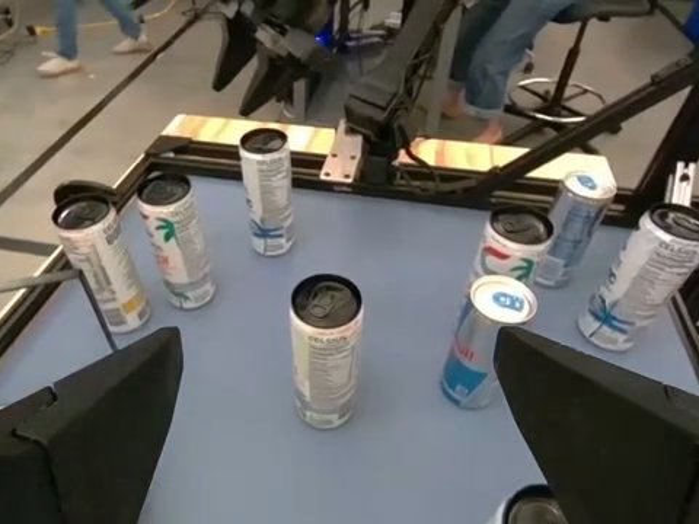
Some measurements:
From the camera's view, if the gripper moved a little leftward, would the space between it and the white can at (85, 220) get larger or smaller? smaller
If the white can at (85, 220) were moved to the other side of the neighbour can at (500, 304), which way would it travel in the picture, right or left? right
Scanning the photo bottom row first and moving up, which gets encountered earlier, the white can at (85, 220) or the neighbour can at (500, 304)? the neighbour can
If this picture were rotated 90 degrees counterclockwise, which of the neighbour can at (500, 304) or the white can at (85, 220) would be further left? the white can
